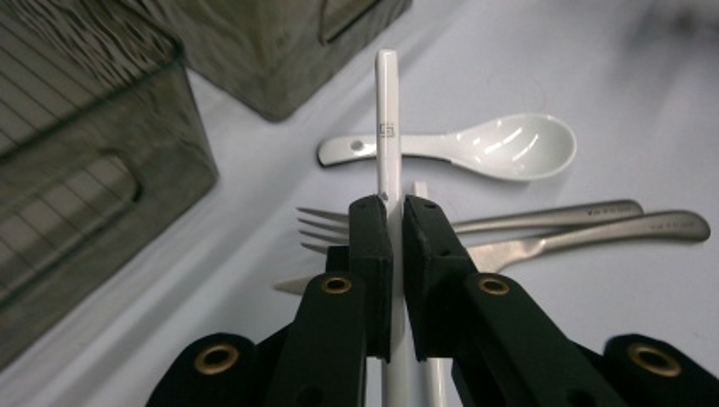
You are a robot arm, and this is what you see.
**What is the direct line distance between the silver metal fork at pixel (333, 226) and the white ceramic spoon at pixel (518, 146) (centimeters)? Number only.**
11.1

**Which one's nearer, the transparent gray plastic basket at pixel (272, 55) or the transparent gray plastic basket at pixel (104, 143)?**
transparent gray plastic basket at pixel (104, 143)

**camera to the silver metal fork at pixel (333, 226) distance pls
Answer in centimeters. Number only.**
17.9

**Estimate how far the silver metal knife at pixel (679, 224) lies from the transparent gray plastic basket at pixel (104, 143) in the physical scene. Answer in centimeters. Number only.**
26.2

